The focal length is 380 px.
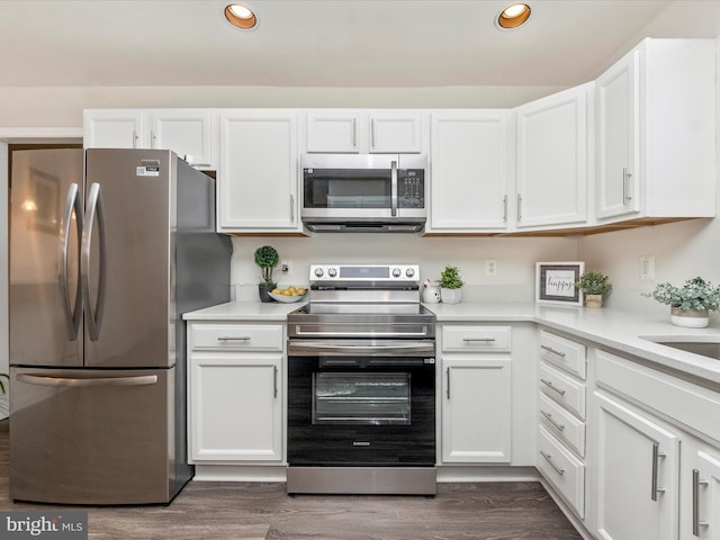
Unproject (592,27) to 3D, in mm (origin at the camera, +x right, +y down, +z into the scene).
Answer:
(1302, -1358, 2109)

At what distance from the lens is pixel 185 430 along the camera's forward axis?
6.55 feet

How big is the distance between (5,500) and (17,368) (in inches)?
27.5

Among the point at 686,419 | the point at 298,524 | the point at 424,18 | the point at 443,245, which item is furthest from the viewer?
the point at 443,245

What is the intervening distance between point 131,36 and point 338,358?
219 centimetres

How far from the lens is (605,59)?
7.75ft

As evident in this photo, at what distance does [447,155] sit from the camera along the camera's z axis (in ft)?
7.64

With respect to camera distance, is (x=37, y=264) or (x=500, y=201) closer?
(x=37, y=264)

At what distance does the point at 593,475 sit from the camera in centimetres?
149

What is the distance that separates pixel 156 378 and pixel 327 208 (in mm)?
1279

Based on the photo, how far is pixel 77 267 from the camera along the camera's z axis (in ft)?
5.79

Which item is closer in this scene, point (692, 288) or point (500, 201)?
point (692, 288)

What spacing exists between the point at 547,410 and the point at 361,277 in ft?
4.38

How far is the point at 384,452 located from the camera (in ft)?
6.34

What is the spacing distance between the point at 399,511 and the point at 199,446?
109 cm

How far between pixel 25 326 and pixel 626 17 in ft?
11.3

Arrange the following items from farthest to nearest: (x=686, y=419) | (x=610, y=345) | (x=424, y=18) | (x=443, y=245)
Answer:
1. (x=443, y=245)
2. (x=424, y=18)
3. (x=610, y=345)
4. (x=686, y=419)

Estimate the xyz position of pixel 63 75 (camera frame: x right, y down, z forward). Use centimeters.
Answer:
(-202, -132, 257)

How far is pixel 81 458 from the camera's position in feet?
5.96

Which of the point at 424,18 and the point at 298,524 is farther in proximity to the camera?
the point at 424,18

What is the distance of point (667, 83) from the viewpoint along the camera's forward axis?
161 cm

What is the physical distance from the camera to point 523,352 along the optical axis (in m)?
2.01

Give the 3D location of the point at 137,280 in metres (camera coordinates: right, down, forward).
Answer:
(-1.06, 0.05, 1.80)
